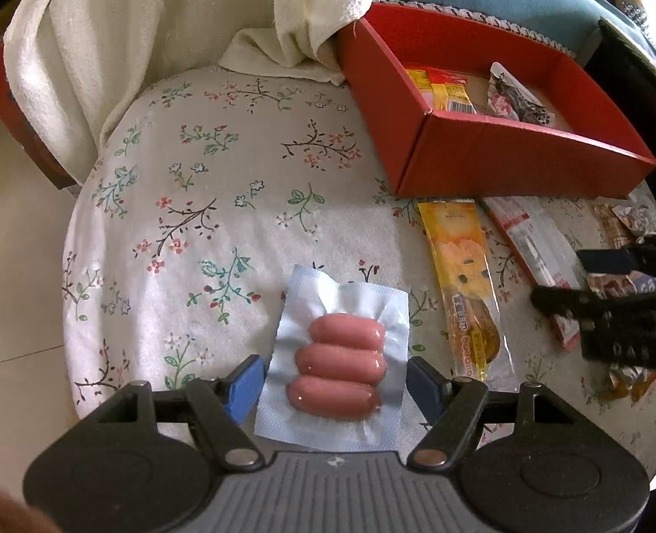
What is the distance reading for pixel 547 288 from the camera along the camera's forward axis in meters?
0.171

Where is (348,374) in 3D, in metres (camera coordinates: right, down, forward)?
(0.009, 0.049, 0.141)

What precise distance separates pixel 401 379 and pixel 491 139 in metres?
0.134

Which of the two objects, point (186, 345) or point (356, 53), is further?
point (356, 53)

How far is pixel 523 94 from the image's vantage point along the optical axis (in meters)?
0.271

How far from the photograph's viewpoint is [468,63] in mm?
271

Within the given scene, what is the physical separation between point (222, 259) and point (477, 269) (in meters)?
0.151

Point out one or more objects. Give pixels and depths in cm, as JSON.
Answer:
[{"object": "floral cloth", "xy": [211, 195], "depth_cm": 19.4}, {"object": "sausage pack", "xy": [337, 366], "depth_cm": 14.2}]

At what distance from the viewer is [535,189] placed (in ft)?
0.654

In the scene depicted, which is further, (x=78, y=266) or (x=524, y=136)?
(x=78, y=266)

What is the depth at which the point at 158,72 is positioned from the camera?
0.247 metres

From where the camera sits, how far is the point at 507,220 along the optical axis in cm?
20.0

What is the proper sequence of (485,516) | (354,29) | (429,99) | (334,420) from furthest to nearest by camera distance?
(429,99) → (354,29) → (334,420) → (485,516)

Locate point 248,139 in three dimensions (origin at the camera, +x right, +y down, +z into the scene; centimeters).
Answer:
(-5.8, -9.2, 21.5)

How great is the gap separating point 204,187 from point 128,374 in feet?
0.412

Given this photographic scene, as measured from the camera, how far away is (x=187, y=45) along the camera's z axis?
0.766 ft

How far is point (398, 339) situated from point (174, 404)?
110 mm

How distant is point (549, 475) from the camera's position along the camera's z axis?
0.041 m
